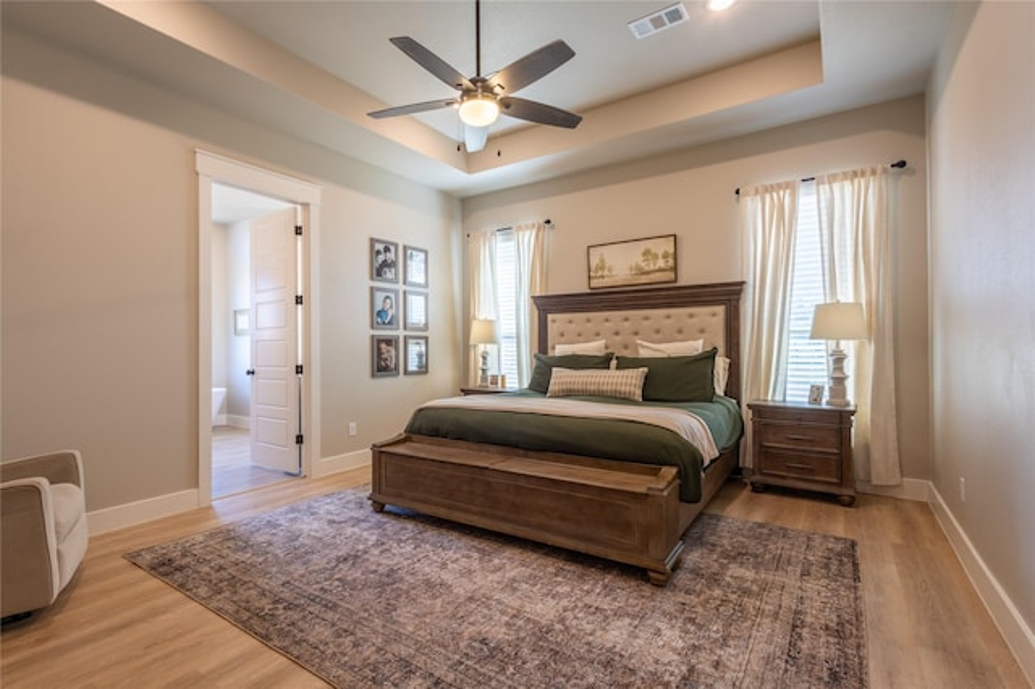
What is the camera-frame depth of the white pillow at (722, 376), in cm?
405.5
